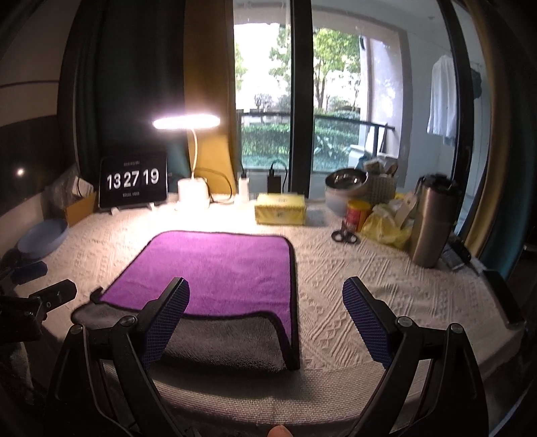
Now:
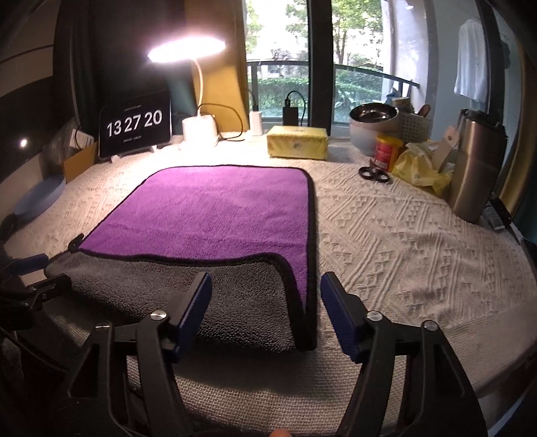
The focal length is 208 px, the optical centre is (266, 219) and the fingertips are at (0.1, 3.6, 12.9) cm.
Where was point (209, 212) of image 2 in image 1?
[214, 277]
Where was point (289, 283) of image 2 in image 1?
[280, 330]
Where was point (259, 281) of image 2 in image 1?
[259, 329]
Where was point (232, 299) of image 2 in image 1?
[242, 341]
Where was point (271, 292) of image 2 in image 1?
[268, 336]
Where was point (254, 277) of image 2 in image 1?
[255, 327]
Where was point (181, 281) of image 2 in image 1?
[203, 331]
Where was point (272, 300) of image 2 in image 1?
[269, 341]
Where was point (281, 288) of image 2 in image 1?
[274, 333]
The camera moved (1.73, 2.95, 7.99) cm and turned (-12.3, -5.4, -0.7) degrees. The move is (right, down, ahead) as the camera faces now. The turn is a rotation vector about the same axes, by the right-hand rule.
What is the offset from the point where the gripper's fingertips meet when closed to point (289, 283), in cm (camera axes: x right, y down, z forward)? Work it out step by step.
Same point in image 1: (280, 330)
Lens distortion: too large to triangulate
Estimated depth ~ 13.9 cm
Right of the camera ~ 1.7 cm
Down from the camera ~ 4.4 cm
Offset = (right, down, depth) - fingertips = (1.7, 4.4, 13.9) - (0.1, 3.6, 12.9) = (1.6, 0.8, 1.0) cm
Between the fingers? maybe
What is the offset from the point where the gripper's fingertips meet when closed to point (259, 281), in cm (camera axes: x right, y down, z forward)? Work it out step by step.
Same point in image 1: (259, 329)
Lens distortion: noticeable, but triangulation still works here
With the camera's turn undone = (259, 329) rotated by (12.3, 5.4, 0.7) degrees = (277, 277)
Disparity in x = 277 - 259 = 18 px
Pixels from centre = 277 - 266 = 11 px
Depth = (focal length * move right - pixels from centre * move ahead) / disparity = (208 * 1.73 - 11 * 7.99) / 18 = (359.84 - 87.89) / 18 = 271.95 / 18 = 15.1 cm
Right of the camera = (x - centre x) * depth / focal length = (259 - 266) * 15.1 / 208 = -0.5 cm
Down from the camera = (y - centre y) * depth / focal length = (281 - 219) * 15.1 / 208 = 4.5 cm
Offset = (right, down, depth) - fingertips = (-0.5, 4.5, 15.1) - (0.1, 3.6, 12.9) = (-0.6, 0.9, 2.2) cm
Between the fingers? no
